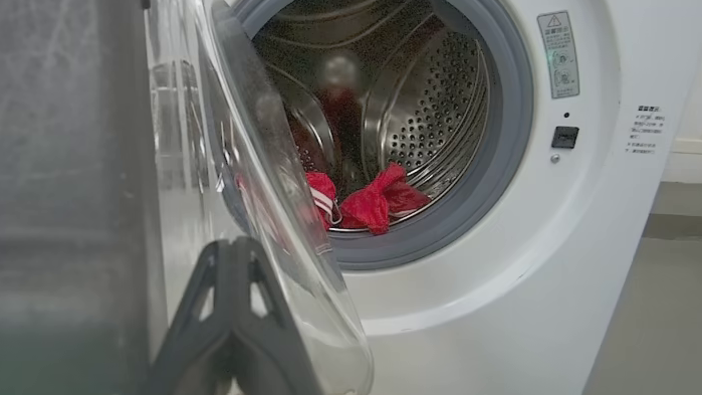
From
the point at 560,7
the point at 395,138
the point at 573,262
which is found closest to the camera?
the point at 560,7

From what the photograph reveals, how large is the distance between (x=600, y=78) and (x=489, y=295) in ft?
0.774

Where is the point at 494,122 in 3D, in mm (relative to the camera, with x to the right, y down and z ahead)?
(136, -73, 505)

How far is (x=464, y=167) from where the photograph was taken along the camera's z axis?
0.567 meters

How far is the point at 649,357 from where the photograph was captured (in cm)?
93.8

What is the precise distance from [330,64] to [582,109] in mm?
355

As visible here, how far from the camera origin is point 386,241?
55.4cm

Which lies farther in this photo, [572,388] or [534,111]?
[572,388]

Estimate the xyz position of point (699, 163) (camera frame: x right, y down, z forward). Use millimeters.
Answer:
(905, -94, 1468)

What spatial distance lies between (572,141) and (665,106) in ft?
0.251

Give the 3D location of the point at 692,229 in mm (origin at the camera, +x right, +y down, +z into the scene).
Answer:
(826, 75, 1378)

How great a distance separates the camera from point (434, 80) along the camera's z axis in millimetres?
771

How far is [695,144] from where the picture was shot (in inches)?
51.29

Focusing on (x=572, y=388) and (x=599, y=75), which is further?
(x=572, y=388)

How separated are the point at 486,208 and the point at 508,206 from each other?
22 millimetres

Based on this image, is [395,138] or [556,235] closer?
[556,235]

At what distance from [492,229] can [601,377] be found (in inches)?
18.82

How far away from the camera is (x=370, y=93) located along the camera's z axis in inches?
29.98

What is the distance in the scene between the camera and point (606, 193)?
512mm

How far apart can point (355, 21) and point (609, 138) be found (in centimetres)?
35.3

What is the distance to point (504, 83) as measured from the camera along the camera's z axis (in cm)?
47.8

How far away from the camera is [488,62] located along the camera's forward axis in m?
0.486

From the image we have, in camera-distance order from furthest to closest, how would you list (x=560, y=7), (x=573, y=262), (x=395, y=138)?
(x=395, y=138), (x=573, y=262), (x=560, y=7)
